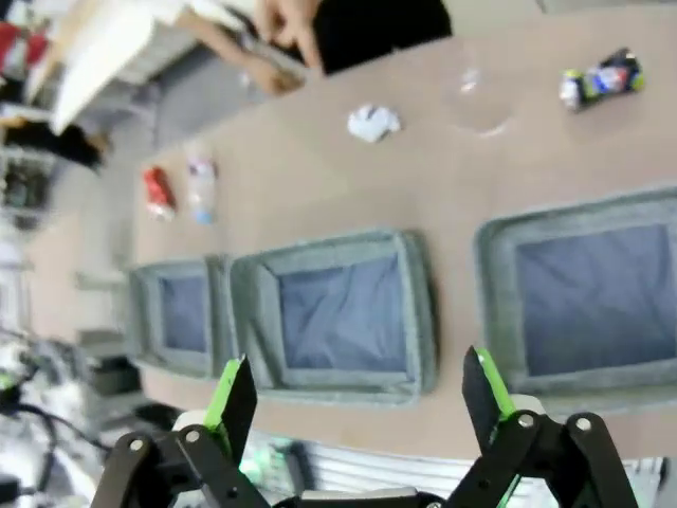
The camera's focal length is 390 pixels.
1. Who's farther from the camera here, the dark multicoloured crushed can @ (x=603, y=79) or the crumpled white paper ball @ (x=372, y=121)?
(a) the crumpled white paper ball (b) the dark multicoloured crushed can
(a)
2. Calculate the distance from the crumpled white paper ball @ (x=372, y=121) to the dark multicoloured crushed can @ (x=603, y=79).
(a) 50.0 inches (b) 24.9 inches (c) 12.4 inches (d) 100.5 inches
(c)
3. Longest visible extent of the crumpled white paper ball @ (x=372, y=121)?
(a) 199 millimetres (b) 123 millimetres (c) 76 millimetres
(c)
